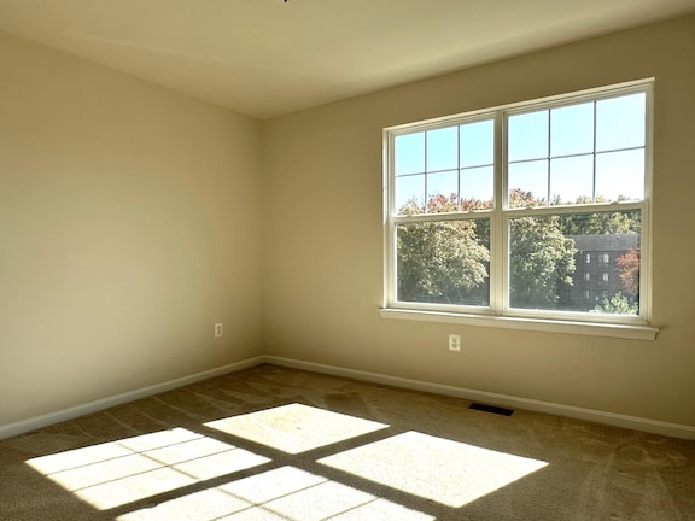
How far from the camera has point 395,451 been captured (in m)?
2.44

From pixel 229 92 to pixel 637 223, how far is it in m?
3.25

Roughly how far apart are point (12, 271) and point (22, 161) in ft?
2.32

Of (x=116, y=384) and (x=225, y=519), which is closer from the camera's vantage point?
(x=225, y=519)

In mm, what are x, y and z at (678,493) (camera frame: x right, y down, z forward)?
(1548, 1093, 2002)

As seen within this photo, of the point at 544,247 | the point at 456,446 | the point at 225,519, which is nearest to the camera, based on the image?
the point at 225,519

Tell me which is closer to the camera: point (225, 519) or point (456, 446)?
point (225, 519)

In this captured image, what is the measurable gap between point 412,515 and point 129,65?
341cm

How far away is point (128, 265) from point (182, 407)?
1.16 m

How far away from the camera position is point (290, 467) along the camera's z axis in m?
2.25

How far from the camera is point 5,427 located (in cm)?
257

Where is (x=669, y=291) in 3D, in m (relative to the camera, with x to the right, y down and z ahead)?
(1.95, 0.19, 2.62)

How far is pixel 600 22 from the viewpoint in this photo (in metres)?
2.64

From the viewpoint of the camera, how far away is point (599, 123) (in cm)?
288

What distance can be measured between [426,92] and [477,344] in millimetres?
2050

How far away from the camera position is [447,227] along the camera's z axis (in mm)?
3477

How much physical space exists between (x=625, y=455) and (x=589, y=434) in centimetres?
27

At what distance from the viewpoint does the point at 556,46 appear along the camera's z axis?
2950 mm

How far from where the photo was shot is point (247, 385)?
368cm

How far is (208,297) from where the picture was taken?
3902 millimetres

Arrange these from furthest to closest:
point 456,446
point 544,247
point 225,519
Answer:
point 544,247
point 456,446
point 225,519

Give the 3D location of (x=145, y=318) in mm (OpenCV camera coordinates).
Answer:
(-1627, 472, 3377)
